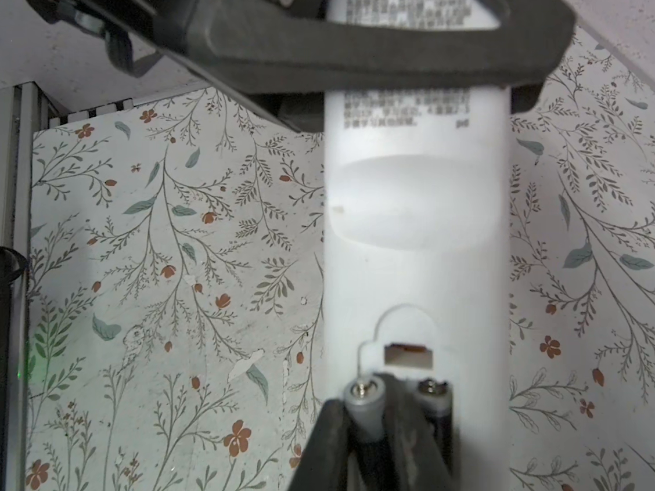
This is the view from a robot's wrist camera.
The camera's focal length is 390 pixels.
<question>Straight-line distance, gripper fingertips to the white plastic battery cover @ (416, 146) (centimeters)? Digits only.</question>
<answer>6.4</answer>
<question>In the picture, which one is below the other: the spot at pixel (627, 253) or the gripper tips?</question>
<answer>the gripper tips</answer>
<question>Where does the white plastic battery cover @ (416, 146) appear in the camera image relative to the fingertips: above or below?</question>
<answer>above</answer>
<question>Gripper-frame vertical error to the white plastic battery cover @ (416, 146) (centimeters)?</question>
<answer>5.6 up</answer>
